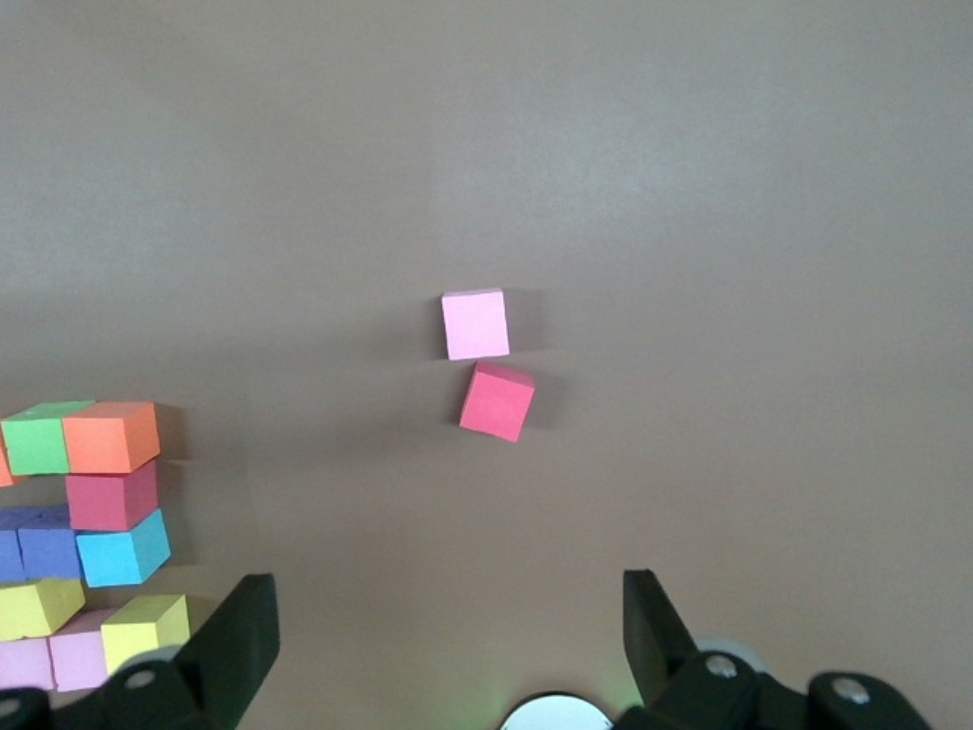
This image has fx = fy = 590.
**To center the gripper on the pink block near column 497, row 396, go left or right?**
Right

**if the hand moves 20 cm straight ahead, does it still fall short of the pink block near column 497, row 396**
Yep

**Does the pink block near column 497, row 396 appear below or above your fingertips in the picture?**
Above

